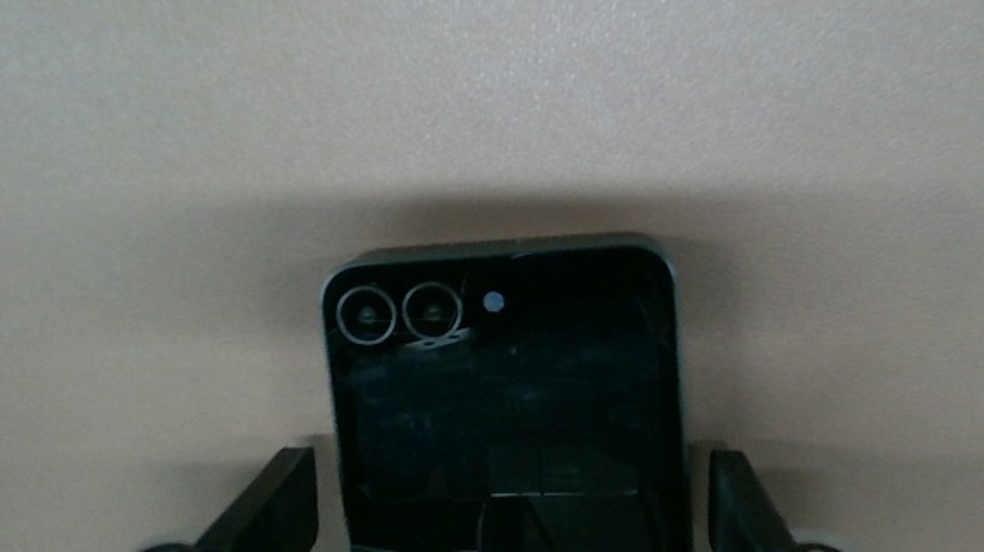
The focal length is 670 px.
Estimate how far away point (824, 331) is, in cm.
14.0
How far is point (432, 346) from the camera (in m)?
0.128
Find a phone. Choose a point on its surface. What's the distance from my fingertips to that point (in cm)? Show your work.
Where the fingertips would meet: at (514, 465), depth ≈ 16.4 cm
Phone: at (506, 377), depth ≈ 12.8 cm
Ahead = object depth - fingertip depth = 12.8 - 16.4 = -3.6 cm
Right of the fingertips ≈ 0.1 cm
Down from the fingertips ≈ -3.1 cm
Straight-line distance = √(ahead² + right² + down²) = √((-3.6)² + 0.1² + (-3.1)²) = 4.8 cm
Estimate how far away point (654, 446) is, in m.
0.129
